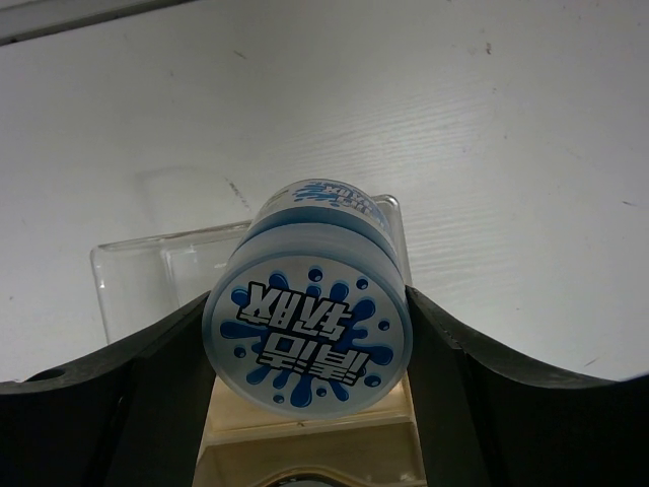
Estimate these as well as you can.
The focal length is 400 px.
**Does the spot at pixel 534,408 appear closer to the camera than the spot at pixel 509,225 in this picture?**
yes

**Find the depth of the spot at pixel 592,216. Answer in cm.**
Approximately 25.3 cm.

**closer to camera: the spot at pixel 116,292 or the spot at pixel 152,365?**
That's the spot at pixel 152,365.

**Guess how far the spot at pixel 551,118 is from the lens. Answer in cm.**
Approximately 24.5 cm.

